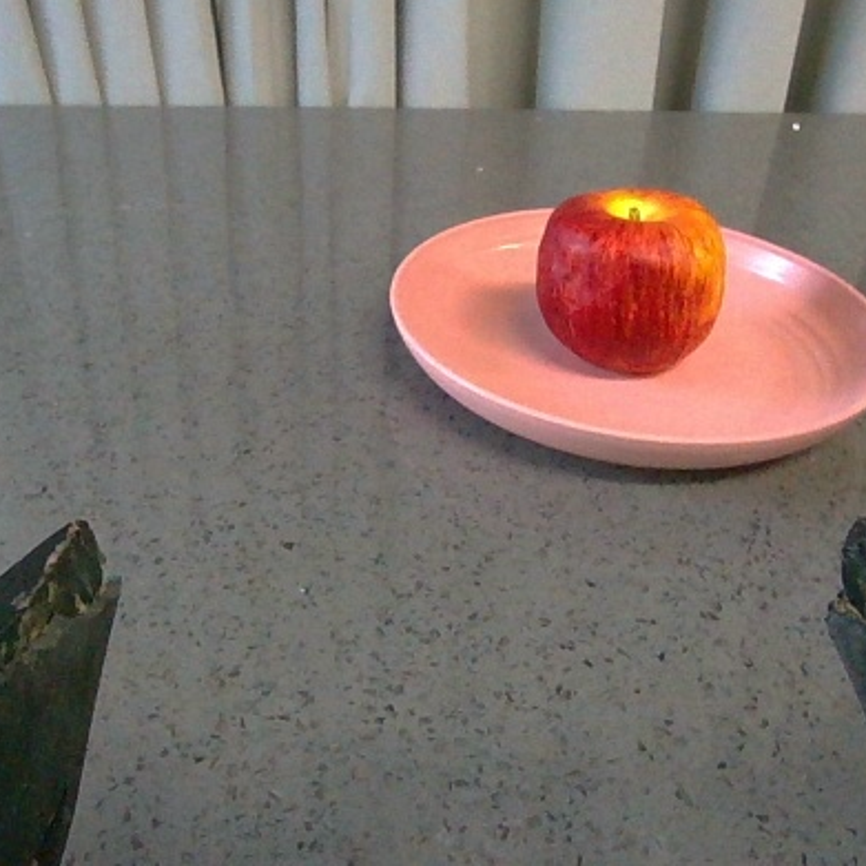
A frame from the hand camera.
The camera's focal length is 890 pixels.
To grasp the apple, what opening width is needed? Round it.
Around 3 inches.

